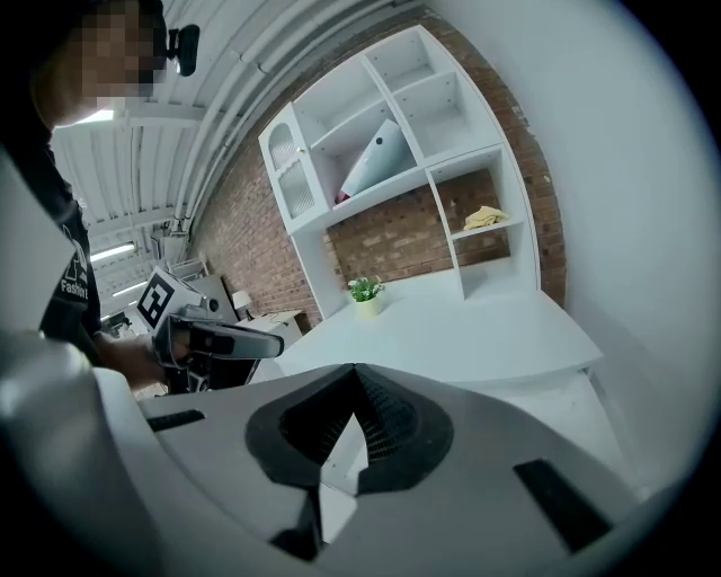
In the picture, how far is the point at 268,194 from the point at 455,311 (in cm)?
158.4

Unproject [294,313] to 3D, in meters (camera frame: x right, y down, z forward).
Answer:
(-0.544, 0.267, 1.438)

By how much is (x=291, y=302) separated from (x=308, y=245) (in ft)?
2.65

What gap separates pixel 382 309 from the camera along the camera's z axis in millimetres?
807

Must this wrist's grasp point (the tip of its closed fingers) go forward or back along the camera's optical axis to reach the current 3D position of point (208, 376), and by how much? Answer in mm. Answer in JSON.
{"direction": "forward", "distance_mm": 48}

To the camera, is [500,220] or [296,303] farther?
[296,303]

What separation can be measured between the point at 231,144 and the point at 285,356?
80.03 inches

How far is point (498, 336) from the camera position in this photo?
35.8 centimetres

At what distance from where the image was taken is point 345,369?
10.3 cm

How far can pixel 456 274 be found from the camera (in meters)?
0.56

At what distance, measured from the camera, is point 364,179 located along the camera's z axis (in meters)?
0.61

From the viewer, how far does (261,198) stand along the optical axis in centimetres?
132.6

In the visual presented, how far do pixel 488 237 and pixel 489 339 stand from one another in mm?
588

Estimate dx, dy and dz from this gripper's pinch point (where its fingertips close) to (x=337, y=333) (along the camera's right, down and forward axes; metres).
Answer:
(-0.077, 0.166, 0.628)

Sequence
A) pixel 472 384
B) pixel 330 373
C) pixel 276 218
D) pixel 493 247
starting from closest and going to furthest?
1. pixel 330 373
2. pixel 472 384
3. pixel 493 247
4. pixel 276 218

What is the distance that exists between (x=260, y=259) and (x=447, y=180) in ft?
5.55

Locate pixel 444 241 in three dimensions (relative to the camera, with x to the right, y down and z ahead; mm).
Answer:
(455, -217, 808)

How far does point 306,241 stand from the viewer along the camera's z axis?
941 mm

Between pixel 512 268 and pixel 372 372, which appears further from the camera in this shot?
pixel 512 268

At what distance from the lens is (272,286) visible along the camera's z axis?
1627 mm

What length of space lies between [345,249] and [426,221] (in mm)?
526

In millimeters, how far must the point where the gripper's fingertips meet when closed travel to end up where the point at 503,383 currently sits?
400

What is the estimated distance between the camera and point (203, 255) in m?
2.44

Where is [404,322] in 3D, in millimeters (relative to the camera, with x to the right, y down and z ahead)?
(183, 148, 617)

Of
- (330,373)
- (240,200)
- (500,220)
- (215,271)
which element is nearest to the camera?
(330,373)

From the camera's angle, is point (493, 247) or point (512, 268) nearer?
point (512, 268)

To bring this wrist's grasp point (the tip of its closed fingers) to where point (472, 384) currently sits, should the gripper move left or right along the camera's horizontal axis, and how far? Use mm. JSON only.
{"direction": "right", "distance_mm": 253}
